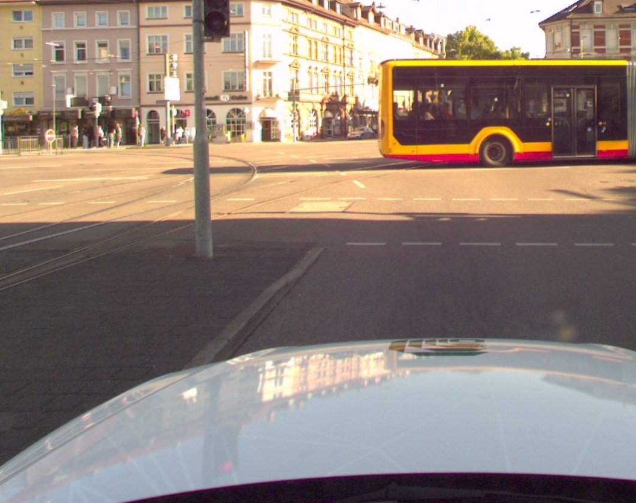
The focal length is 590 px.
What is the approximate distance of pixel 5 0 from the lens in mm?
60550

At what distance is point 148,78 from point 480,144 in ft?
166

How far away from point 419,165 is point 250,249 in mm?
11761

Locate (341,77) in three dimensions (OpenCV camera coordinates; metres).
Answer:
(2.97, -21.08, 71.27)

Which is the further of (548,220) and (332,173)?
(332,173)

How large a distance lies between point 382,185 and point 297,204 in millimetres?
2994

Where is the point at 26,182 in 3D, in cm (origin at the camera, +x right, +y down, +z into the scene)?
(-747, -197, 1713)

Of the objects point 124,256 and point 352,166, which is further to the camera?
point 352,166

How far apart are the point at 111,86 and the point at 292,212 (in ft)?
189

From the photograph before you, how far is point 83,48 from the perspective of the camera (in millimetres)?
60824

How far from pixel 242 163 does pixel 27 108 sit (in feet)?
166

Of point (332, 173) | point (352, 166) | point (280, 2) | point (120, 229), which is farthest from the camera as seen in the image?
point (280, 2)

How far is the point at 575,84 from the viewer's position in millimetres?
15810

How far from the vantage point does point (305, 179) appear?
14.8 m

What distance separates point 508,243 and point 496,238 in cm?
30

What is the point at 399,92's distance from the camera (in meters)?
16.1

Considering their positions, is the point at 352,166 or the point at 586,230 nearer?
the point at 586,230

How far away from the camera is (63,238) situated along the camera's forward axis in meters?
8.51

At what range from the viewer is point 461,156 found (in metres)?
16.5

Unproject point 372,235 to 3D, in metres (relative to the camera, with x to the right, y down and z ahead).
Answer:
(0.74, -0.20, 7.65)

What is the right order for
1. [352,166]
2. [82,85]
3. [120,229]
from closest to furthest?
[120,229], [352,166], [82,85]

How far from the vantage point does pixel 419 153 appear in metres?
16.6

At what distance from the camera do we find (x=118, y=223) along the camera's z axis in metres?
9.26
